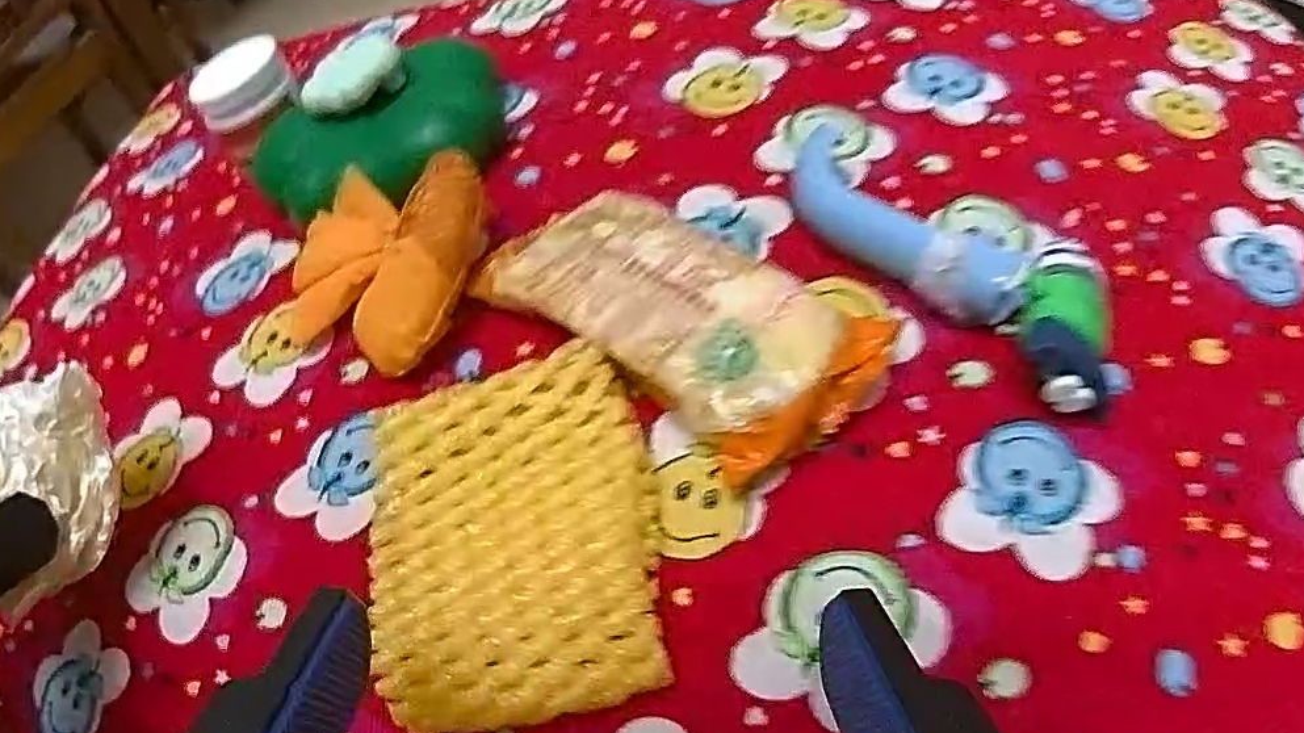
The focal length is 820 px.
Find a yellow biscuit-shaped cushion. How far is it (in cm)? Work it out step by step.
Position in the image: (514, 531)
Edge pixels: (371, 550), (656, 525)
Size in pixels = √((656 − 371)² + (550 − 525)²) = 286 px
Real size ≈ 5.8 cm
Depth = focal length × real size / size in pixels = 820 × 5.8 / 286 = 16.6 cm
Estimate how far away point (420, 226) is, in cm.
19.7
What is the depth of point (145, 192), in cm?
31.2
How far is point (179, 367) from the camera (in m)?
0.238
